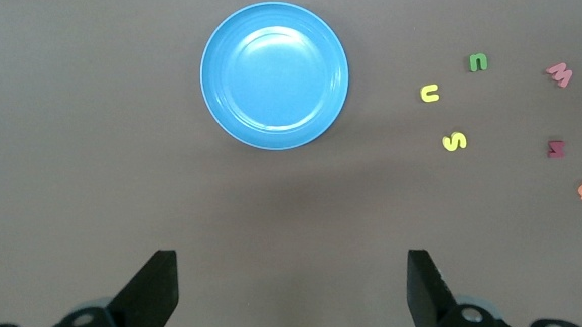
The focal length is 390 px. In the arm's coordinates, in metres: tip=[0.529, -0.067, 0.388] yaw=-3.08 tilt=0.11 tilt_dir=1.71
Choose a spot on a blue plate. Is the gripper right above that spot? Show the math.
Blue plate: pixel (273, 63)
Spot straight below the gripper: (308, 102)
Gap right in the image: about -0.047 m
Gap up in the image: about 0.054 m
Image right, in the arm's axes = (cos(yaw), sin(yaw)) = (cos(-3.08), sin(-3.08)) = (-0.998, -0.062)
Image up, in the arm's axes = (-sin(yaw), cos(yaw)) = (0.062, -0.998)
Move = gap right * image right + gap up * image up = -0.047 * (-0.998, -0.062) + 0.054 * (0.062, -0.998) = (0.050, -0.051) m
New position = tip + move = (0.529, -0.067) + (0.050, -0.051) = (0.579, -0.118) m
Length of the move = sqrt(0.050^2 + (-0.051)^2) = 0.071 m
Lined up (within 0.02 m)? 0.071 >= 0.02, so no
